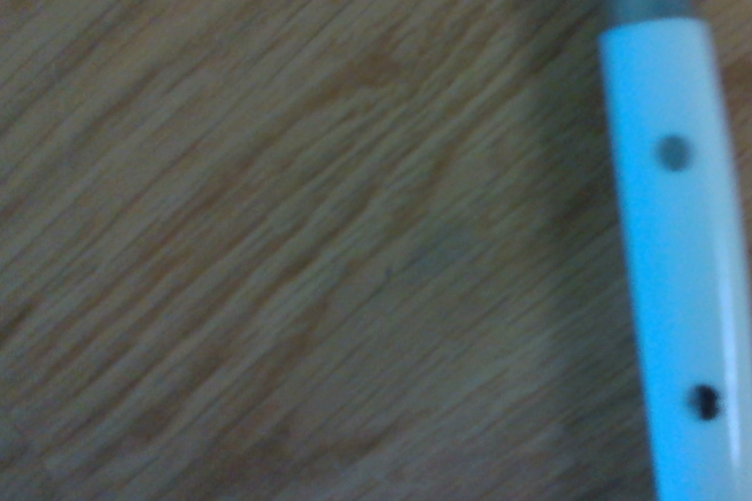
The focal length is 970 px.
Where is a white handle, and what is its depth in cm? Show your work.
Location: (683, 321)
Edges: (630, 291), (750, 276)
Span in pixels = sqrt((750 - 630)^2 + (291 - 276)^2) = 121 px
Physical span: about 1.7 cm
Depth = focal length * physical span / span in pixels = 970 * 1.7 / 121 = 13.6 cm
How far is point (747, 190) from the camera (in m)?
0.152
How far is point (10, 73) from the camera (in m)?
0.159
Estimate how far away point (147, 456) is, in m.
0.155
